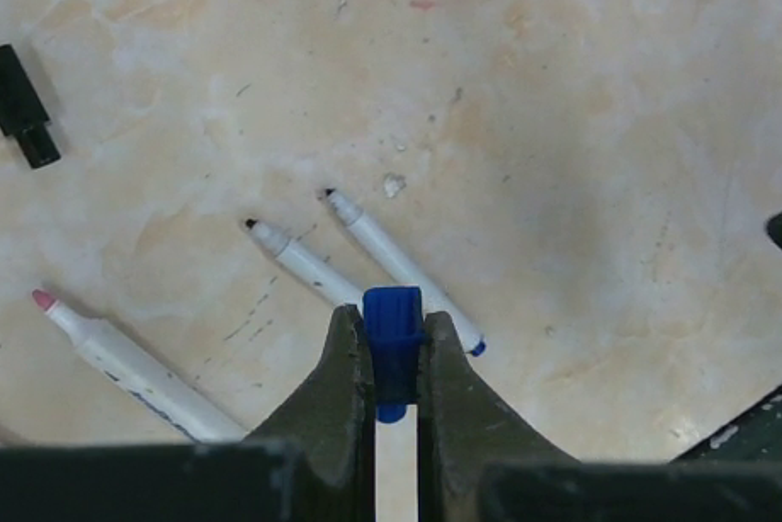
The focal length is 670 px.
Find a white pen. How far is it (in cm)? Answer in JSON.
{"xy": [354, 220], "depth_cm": 23.1}
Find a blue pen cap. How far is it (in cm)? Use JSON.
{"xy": [393, 308], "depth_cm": 12.9}
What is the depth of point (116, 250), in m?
0.204
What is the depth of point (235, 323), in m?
0.219
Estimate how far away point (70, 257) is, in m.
0.199
